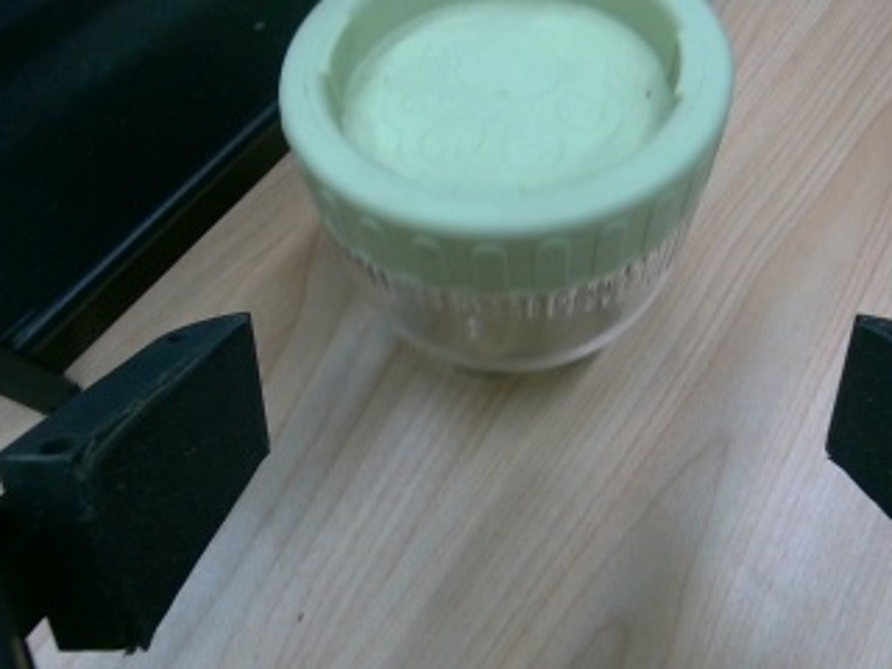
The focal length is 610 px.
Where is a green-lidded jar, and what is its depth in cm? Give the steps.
Location: (505, 124)
Endpoints: (310, 185), (703, 185)
Span in the image = 703 - 310 = 393 px
Physical span: about 6.4 cm
Depth = focal length * physical span / span in the image = 610 * 6.4 / 393 = 9.9 cm
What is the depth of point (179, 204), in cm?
17.0
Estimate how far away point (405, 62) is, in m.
0.120
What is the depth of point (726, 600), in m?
0.130
